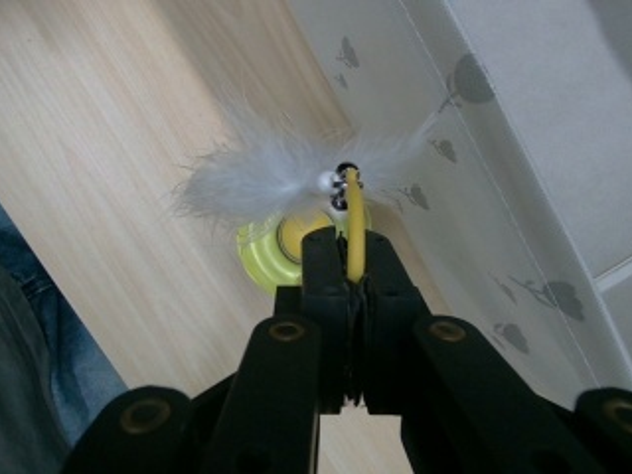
What's nearer the camera in this picture, the spot at pixel x=89, y=267 or the spot at pixel x=407, y=409?
=> spot at pixel x=407, y=409
What distance separates the spot at pixel x=101, y=401 from the camera? I need it in millimetres.
=> 376
Is the separation between the spot at pixel x=476, y=192 and the camera under 400mm?
=> Yes
the depth at the spot at pixel x=455, y=291? I need it in millimetres.
=> 312
